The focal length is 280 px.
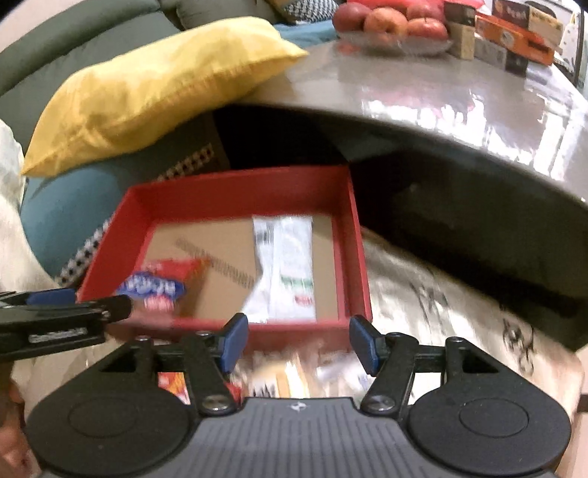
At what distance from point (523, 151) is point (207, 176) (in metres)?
0.336

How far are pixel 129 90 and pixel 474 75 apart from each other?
0.492 m

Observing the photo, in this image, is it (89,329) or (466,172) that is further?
(466,172)

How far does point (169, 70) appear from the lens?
0.257 metres

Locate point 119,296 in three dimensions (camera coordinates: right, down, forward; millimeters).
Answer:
(-129, 41, 173)

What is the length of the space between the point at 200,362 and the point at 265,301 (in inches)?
7.27

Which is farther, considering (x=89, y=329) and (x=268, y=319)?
(x=268, y=319)

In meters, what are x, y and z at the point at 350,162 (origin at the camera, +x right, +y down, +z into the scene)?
(0.060, -0.083, 0.288)

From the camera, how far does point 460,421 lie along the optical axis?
0.042 metres

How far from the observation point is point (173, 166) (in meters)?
0.382

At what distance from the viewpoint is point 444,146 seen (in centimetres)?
19.5

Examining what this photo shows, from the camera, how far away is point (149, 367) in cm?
6.6

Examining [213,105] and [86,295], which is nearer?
[86,295]

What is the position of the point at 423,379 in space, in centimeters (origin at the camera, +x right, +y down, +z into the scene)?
(11.9, 12.7, 21.1)

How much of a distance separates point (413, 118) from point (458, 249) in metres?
0.146

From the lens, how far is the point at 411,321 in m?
0.258

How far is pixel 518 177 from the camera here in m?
0.162

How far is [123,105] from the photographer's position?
0.839 ft

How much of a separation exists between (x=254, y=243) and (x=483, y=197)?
0.254 metres

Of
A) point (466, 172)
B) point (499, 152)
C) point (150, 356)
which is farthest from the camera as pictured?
point (466, 172)

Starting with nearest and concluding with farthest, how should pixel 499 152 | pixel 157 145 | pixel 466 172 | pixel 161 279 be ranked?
pixel 499 152
pixel 466 172
pixel 161 279
pixel 157 145

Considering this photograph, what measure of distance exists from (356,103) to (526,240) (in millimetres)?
207

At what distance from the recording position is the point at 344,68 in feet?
1.134
